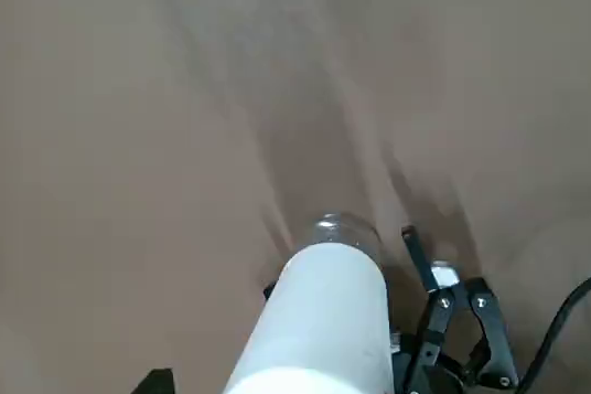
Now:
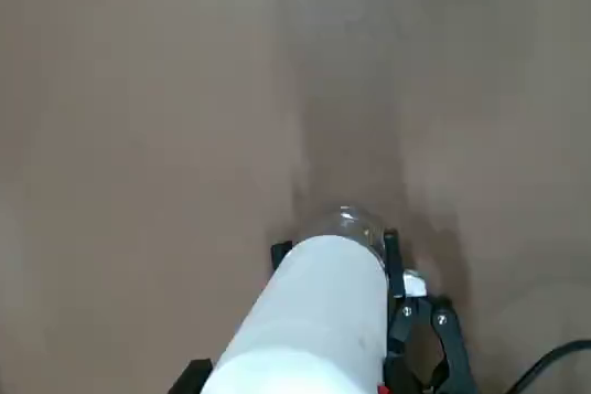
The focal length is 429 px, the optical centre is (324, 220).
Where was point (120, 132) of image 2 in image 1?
[86, 218]
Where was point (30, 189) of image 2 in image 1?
[20, 299]
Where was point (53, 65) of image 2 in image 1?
[1, 177]
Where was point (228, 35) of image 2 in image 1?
[154, 95]
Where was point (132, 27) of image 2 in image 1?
[63, 116]
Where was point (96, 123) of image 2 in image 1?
[60, 216]
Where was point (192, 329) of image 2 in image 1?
[216, 379]
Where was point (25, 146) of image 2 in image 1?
[2, 260]
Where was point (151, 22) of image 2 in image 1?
[79, 106]
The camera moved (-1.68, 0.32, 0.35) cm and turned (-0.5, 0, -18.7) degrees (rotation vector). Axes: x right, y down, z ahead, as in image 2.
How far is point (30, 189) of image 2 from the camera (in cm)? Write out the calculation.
In image 1: (20, 299)
Lens distortion: small
Corrected for the turn = (20, 299) rotated by (0.5, 0, 18.7) degrees = (11, 194)
Shift in x = 11 - 30 = -19 px
Pixels from centre = 11 - 324 = -313 px
Depth = (focal length · move right - pixels from centre · move ahead) / shift = (429 · (-1.68) - (-313) · 0.35) / (-19) = (-720.72 - (-109.55)) / (-19) = -611.17 / (-19) = 32.2 cm
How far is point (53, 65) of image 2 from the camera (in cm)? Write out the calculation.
In image 1: (1, 177)
Lens distortion: small
Corrected for the turn = (1, 177) rotated by (0.5, 0, 18.7) degrees = (32, 72)
Shift in x = 32 - 53 = -21 px
Pixels from centre = 32 - 324 = -292 px
Depth = (focal length · move right - pixels from centre · move ahead) / shift = (429 · (-1.68) - (-292) · 0.35) / (-21) = (-720.72 - (-102.2)) / (-21) = -618.52 / (-21) = 29.5 cm
